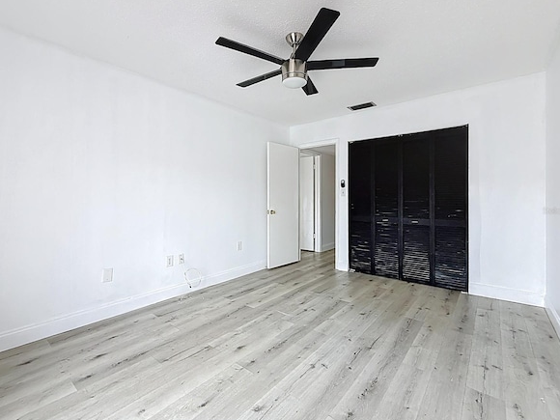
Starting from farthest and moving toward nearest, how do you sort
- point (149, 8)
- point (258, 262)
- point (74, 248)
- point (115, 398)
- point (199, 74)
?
point (258, 262) > point (199, 74) > point (74, 248) > point (149, 8) > point (115, 398)

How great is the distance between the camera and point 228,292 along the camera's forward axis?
3430 millimetres

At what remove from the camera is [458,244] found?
348 cm

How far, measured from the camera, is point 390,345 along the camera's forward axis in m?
2.21

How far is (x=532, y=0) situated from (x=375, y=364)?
262 cm

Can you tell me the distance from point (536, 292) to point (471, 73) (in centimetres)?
239

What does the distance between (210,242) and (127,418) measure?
2.32 meters

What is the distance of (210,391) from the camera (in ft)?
5.44

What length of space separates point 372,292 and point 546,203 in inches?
77.7

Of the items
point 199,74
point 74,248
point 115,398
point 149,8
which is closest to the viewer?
point 115,398

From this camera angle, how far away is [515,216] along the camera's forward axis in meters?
3.15

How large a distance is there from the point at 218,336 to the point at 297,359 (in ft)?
2.35

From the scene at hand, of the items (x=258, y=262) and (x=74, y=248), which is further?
(x=258, y=262)

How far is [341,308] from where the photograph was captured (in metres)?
2.93

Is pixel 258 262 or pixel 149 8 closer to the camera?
pixel 149 8

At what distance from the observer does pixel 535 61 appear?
108 inches

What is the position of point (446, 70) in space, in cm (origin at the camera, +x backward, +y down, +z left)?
(-290, -141, -168)

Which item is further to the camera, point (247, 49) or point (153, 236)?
point (153, 236)

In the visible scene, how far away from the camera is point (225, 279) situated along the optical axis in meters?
3.87

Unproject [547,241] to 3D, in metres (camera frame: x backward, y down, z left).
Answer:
(-2.91, 0.32, -2.69)

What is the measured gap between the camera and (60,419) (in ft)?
4.69

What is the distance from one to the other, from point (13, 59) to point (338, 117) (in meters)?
3.81

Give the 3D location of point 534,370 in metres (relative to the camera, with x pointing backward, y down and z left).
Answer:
(-1.91, 1.06, -1.68)
